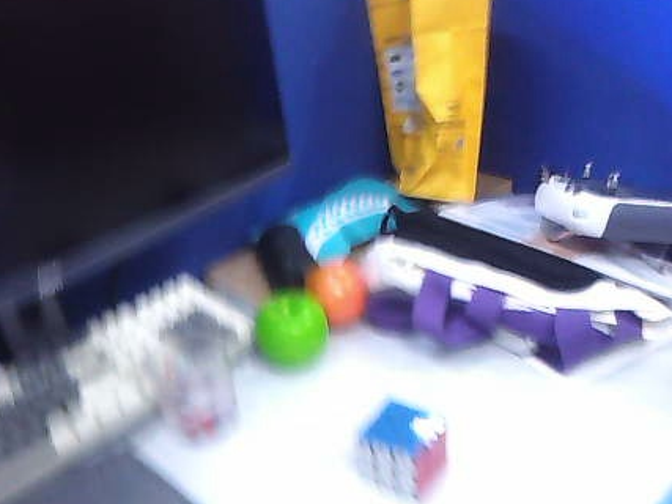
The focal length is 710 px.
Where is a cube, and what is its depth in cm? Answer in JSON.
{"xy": [400, 455], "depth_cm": 56.5}
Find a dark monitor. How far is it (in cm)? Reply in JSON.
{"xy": [8, 112], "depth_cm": 57.9}
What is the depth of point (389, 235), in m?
0.893
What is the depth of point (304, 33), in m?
0.910
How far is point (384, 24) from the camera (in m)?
0.967
